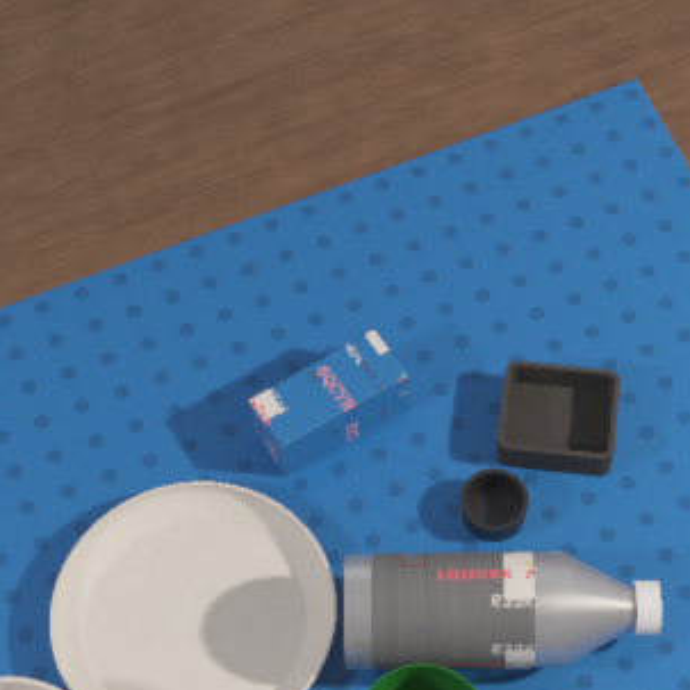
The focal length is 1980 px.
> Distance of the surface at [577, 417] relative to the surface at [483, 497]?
approx. 8 centimetres
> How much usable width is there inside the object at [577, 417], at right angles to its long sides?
approx. 5 centimetres
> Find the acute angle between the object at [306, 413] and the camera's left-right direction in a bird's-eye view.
approx. 32 degrees
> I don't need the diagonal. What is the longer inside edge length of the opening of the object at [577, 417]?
approx. 6 centimetres
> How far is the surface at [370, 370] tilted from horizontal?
approx. 0 degrees
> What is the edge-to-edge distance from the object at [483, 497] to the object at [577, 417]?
approx. 1 centimetre
